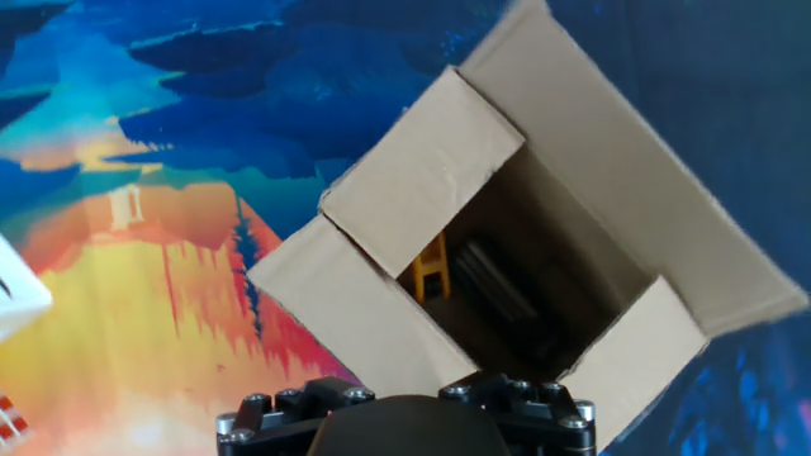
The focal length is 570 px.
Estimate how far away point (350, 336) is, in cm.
27.9
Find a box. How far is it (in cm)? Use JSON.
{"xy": [522, 157], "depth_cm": 33.1}
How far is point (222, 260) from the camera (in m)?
0.437
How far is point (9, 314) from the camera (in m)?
0.406
